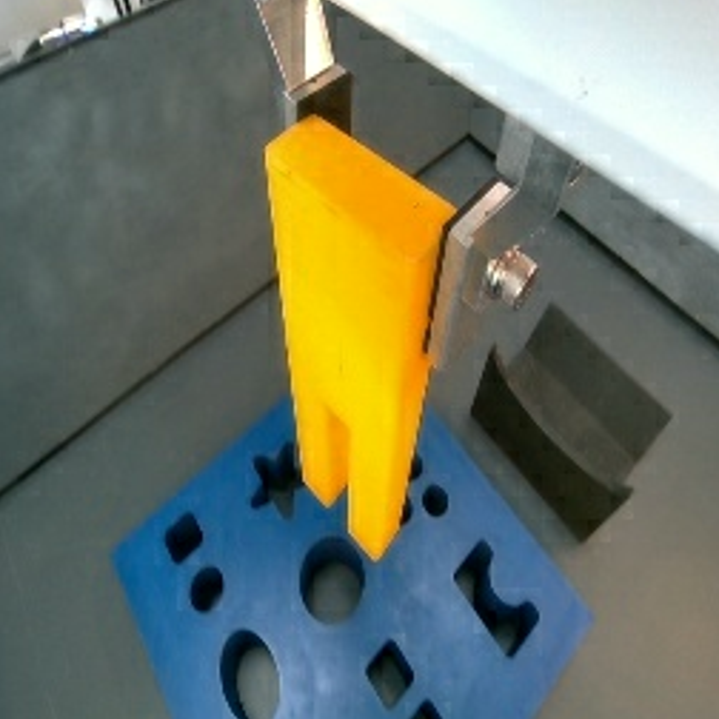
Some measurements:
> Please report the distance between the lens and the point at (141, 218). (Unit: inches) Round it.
16 in
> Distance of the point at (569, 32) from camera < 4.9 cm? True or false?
false
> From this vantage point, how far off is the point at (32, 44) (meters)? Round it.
0.57 m
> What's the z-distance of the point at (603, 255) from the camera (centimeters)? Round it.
49 cm
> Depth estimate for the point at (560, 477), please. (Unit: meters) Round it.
0.34 m
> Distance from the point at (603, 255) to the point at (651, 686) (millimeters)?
319 mm
